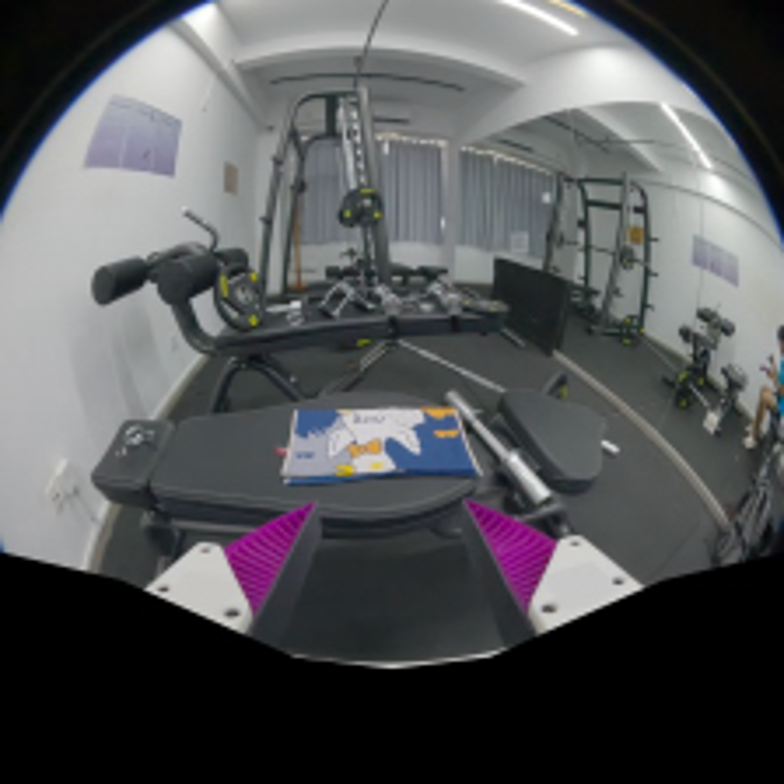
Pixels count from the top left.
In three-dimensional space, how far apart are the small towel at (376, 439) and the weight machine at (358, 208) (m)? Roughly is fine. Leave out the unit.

2.03

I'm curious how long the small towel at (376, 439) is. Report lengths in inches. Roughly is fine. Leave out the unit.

14

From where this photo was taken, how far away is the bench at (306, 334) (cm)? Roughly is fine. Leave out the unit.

103

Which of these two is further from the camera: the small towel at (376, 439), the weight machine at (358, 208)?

weight machine

